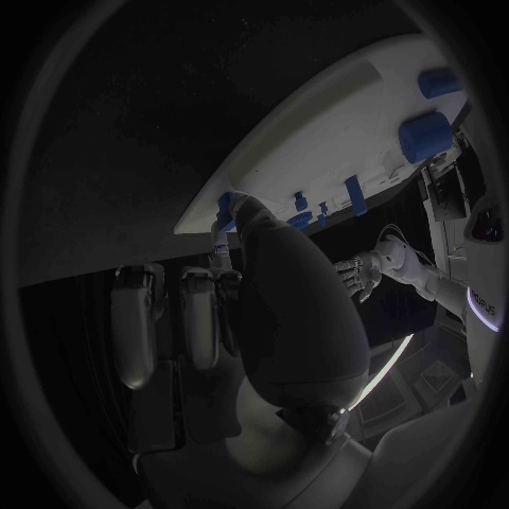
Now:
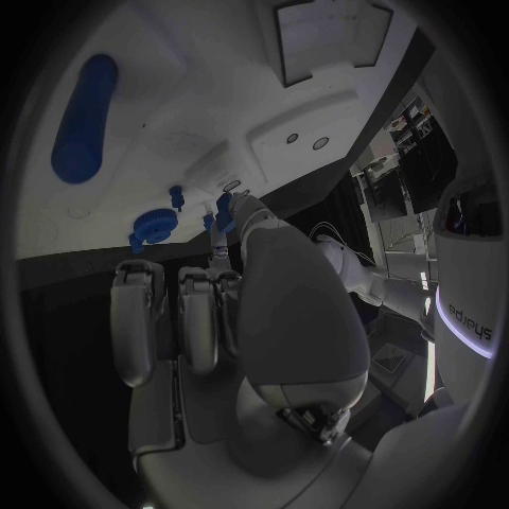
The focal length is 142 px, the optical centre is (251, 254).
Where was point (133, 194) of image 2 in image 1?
[308, 206]
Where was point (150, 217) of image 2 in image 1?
[304, 218]
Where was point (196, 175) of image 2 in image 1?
[339, 200]
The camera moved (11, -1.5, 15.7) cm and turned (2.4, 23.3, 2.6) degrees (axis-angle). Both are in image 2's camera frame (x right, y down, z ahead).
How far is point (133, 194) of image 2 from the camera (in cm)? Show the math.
Same point in image 1: (308, 206)
Lens distortion: too large to triangulate
Depth ≈ 10.3 cm
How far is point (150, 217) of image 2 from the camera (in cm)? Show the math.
Same point in image 1: (304, 218)
Lens distortion: too large to triangulate
Depth ≈ 14.3 cm
